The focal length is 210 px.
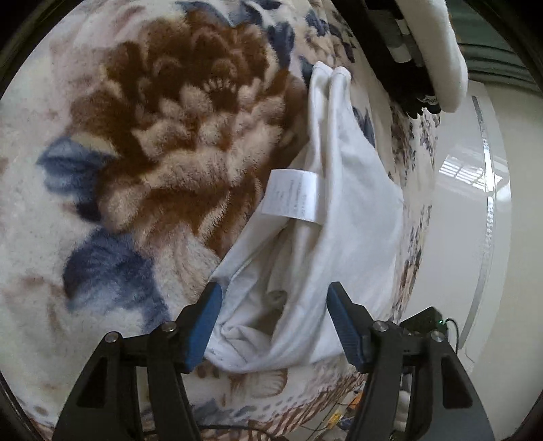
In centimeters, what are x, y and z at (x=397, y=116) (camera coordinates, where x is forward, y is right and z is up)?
(30.3, 23.2, 21.1)

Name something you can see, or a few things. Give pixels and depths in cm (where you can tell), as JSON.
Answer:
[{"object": "small white garment", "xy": [342, 204]}, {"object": "white care label", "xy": [291, 196], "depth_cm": 10.9}, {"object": "floral fleece blanket", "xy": [163, 143], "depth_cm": 7.9}]

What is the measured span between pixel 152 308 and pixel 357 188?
0.501ft

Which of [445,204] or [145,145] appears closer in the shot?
[145,145]

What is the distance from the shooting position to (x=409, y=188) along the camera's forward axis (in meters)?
0.38

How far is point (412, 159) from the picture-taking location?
0.39 meters

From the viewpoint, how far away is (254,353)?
11.5 centimetres

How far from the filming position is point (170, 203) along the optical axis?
8.8 centimetres

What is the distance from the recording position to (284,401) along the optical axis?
195 millimetres

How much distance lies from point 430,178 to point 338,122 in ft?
2.44

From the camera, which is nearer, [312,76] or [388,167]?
[312,76]

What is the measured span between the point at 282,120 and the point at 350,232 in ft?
0.30

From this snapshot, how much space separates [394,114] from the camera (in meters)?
0.29

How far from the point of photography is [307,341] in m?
0.13

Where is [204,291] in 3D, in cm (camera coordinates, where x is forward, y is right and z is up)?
(10.0, -3.7, -3.3)

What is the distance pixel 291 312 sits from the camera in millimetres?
110

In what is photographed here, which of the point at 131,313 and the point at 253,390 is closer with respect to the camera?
the point at 131,313

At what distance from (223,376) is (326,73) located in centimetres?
25.1
